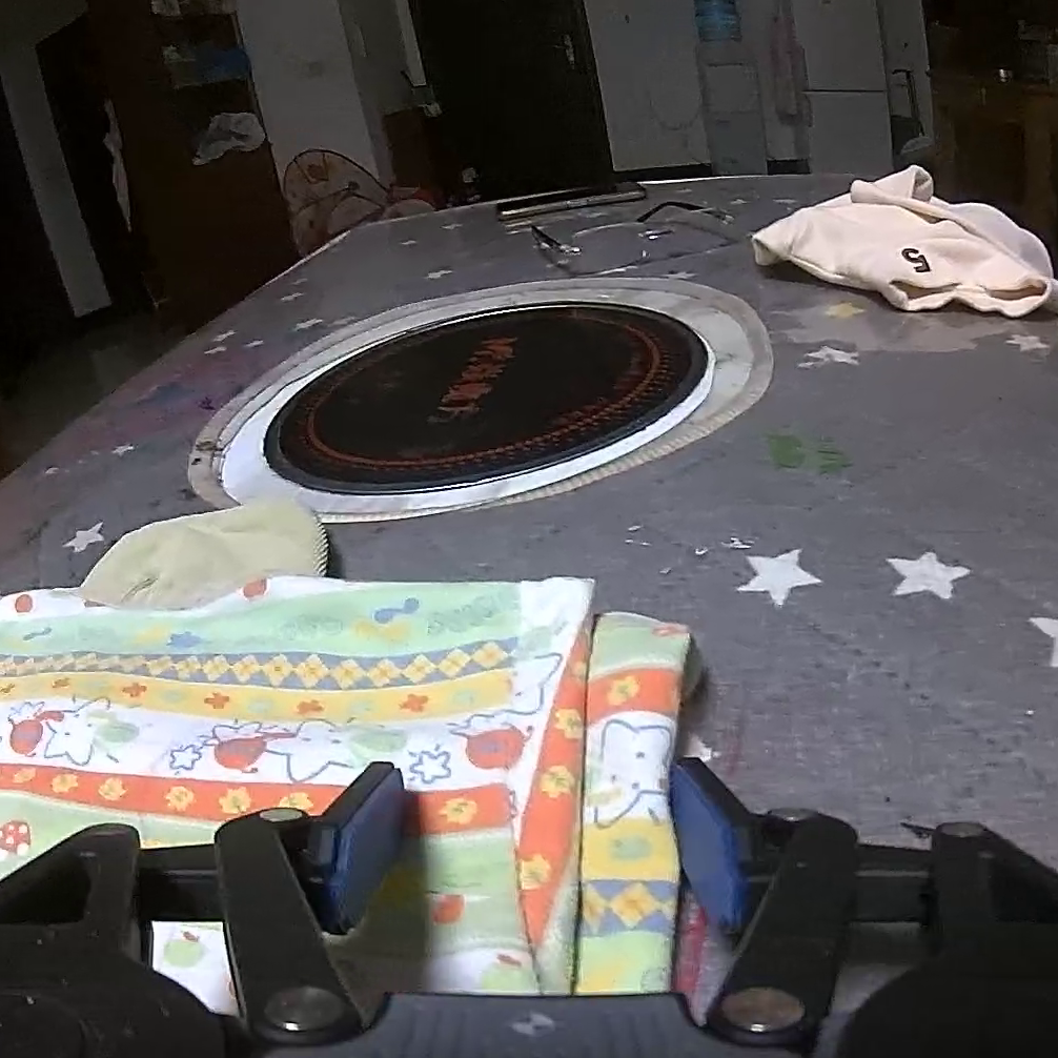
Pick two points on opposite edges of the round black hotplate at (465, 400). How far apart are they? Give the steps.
Real size ≈ 23.6 cm
Opposite edges: (265, 443), (705, 350)
Apparent size = √((705 − 265)² + (443 − 350)²) = 450 px
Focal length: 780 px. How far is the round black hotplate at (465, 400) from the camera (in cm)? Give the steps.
Distance = focal length × real size / apparent size = 780 × 23.6 / 450 = 40.9 cm
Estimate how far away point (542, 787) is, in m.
0.158
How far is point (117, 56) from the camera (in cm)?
265.1
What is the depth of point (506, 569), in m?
0.253
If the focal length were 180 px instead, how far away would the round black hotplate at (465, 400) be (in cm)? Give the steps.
Distance = focal length × real size / apparent size = 180 × 23.6 / 450 = 9.4 cm
